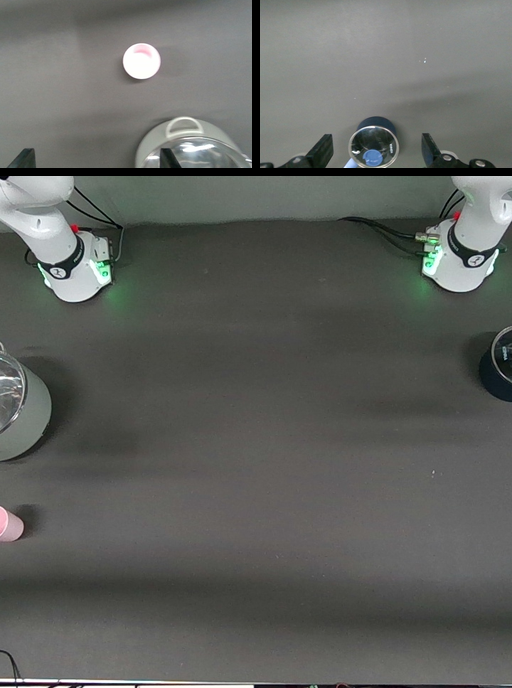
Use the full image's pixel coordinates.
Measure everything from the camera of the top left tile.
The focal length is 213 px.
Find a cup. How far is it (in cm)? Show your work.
Location: (141, 61)
Endpoints: (122, 61), (160, 61)
Span in pixels = 160 − 122 = 38 px
Physical span ≈ 9.0 cm
Distance = focal length × physical span / span in pixels = 213 × 9.0 / 38 = 50.4 cm
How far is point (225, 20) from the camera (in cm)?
50.0
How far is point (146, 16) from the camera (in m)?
0.53
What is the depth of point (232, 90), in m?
0.52
